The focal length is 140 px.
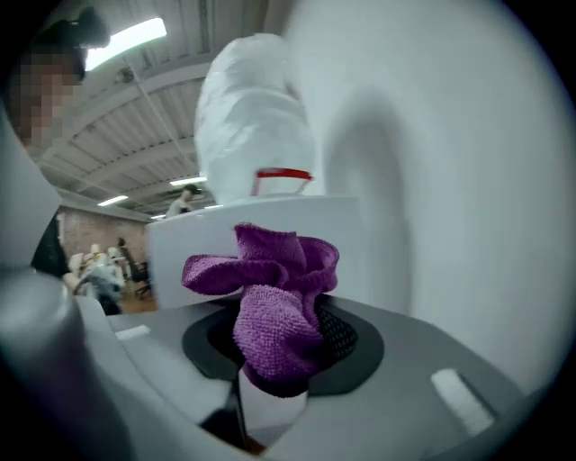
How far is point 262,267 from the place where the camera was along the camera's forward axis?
3.04 inches

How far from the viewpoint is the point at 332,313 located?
0.225 feet

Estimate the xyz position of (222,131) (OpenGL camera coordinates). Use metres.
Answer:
(-0.098, 0.145, -0.174)

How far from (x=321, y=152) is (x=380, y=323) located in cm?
54.6

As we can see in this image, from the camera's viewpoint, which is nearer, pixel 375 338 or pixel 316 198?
pixel 375 338

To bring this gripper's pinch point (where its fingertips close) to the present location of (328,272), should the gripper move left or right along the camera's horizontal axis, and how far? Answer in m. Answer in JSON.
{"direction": "right", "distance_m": 0.035}

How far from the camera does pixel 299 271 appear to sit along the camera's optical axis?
3.40 inches

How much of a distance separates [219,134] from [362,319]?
26.9 centimetres

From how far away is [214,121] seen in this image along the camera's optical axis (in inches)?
6.73

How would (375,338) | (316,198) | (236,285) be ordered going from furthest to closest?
(316,198) → (236,285) → (375,338)

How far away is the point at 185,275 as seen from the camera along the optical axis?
0.07 m

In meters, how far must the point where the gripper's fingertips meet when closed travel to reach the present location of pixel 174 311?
0.08

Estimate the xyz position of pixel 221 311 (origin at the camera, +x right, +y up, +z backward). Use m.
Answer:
(-0.037, -0.049, -0.066)

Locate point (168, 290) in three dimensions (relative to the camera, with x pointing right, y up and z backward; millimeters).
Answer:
(-151, -83, -133)

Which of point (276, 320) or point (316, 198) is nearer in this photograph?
point (276, 320)

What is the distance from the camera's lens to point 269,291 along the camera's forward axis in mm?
69

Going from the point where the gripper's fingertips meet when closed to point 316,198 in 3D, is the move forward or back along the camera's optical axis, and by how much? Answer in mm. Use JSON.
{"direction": "forward", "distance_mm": 100}

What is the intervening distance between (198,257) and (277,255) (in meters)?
0.05

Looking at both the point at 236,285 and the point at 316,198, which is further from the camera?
the point at 316,198

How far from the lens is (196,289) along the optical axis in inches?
2.61

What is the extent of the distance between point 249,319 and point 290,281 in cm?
3.2

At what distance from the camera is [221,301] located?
77 millimetres

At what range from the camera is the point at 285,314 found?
61mm

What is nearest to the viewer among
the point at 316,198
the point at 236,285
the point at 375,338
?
the point at 375,338

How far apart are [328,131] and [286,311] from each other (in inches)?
21.57

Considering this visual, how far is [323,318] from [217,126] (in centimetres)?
27.1

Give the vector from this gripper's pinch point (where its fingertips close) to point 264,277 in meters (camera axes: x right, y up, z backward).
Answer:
(-0.006, 0.022, 0.029)
